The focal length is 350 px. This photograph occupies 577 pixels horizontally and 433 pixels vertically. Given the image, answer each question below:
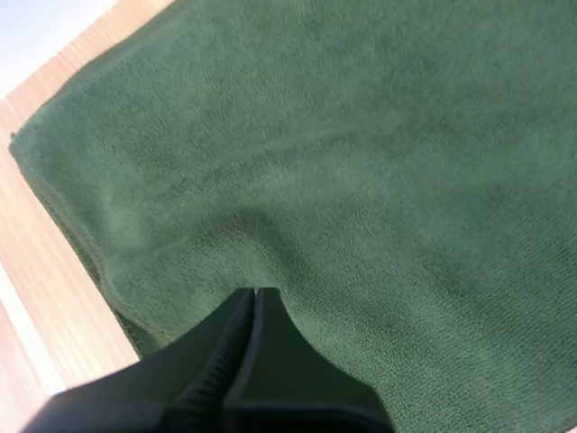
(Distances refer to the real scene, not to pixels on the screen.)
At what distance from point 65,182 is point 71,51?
10.4 cm

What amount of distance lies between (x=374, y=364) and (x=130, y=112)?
22.9cm

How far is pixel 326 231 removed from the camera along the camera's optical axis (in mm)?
211

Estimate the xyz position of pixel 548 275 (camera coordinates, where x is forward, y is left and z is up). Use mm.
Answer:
(189, -138, -34)

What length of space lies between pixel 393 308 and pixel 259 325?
0.420 ft

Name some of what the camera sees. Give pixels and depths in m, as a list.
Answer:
- towel (361, 162): 0.214 m

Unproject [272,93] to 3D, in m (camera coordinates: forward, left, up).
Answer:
(0.229, 0.014, 0.079)

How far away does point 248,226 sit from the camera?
8.64 inches

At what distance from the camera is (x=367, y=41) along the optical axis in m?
0.223

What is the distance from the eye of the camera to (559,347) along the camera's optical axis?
18.3 cm

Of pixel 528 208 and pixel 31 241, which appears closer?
pixel 528 208

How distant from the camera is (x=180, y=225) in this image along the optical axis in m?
0.226

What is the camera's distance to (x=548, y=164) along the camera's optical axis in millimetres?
197

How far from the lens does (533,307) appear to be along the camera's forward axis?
0.618 feet

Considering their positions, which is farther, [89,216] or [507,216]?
[89,216]

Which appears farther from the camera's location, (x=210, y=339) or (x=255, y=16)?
(x=255, y=16)

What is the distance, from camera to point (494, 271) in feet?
0.636

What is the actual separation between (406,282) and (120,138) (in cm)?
21.1
